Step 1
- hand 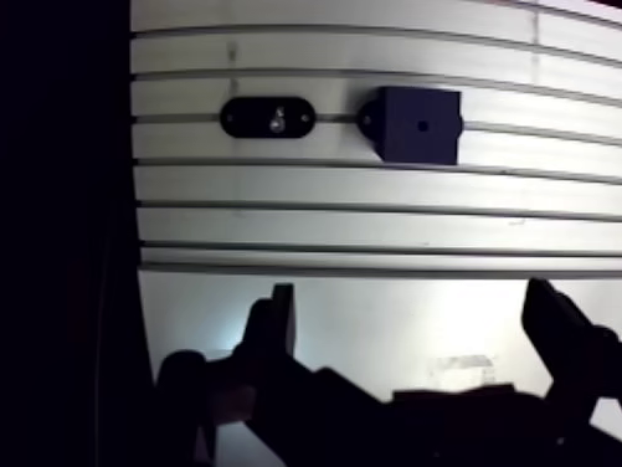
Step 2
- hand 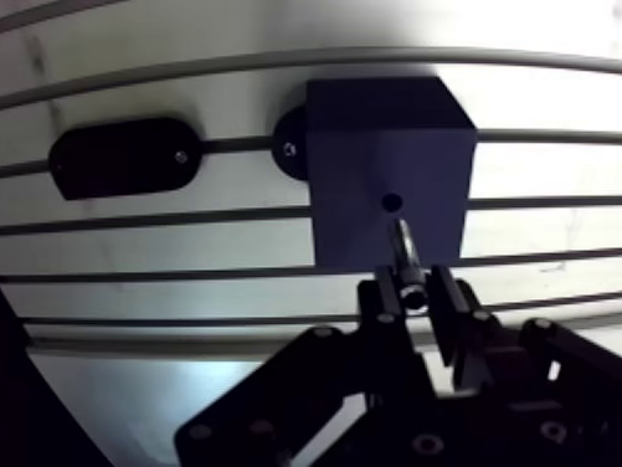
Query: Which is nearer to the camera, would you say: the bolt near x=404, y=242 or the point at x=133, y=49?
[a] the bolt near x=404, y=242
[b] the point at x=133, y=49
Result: a
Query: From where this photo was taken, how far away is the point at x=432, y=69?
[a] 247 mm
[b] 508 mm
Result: a
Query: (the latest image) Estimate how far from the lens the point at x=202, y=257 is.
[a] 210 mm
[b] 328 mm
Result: b
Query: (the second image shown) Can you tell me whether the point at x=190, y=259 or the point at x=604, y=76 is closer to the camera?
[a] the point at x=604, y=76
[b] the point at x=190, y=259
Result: a
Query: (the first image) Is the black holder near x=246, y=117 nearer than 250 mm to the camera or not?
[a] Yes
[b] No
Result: b
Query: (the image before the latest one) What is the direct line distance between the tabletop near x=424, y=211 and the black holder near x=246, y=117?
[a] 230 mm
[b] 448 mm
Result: a
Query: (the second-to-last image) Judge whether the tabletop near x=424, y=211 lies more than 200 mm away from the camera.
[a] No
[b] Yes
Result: b
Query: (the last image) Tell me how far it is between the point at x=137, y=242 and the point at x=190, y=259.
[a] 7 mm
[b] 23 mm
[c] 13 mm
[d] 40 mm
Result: d
